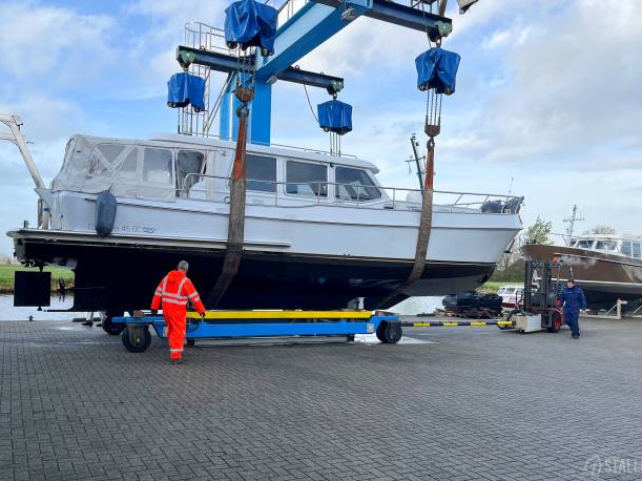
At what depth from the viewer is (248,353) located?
8579mm

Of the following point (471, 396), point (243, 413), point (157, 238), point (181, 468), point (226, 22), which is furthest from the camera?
point (226, 22)

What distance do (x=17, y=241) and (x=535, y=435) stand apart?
7.13 meters

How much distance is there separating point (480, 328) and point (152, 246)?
8.99 metres

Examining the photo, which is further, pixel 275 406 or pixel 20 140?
pixel 20 140

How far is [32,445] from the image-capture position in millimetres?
3865

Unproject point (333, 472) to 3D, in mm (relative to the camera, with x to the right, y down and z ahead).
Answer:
(82, 1504, 3639)

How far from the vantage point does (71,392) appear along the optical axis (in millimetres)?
5501

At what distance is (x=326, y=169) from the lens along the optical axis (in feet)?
34.3

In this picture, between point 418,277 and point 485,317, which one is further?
point 485,317

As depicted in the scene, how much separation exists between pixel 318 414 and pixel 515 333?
8971 millimetres

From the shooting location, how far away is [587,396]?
249 inches

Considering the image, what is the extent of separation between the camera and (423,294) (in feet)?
37.0

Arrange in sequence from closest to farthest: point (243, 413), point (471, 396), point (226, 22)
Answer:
1. point (243, 413)
2. point (471, 396)
3. point (226, 22)

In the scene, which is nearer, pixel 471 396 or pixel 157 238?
pixel 471 396

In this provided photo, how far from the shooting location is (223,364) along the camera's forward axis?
740 cm

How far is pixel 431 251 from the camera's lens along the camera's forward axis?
410 inches

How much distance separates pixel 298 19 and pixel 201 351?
7999 mm

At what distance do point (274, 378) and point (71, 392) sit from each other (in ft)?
7.29

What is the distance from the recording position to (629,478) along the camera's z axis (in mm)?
3767

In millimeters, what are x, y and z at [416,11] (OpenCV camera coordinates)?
(2047, -4918, 11983)

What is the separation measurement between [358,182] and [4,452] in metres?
7.96

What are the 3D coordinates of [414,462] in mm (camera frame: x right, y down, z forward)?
(645, 1533, 3877)
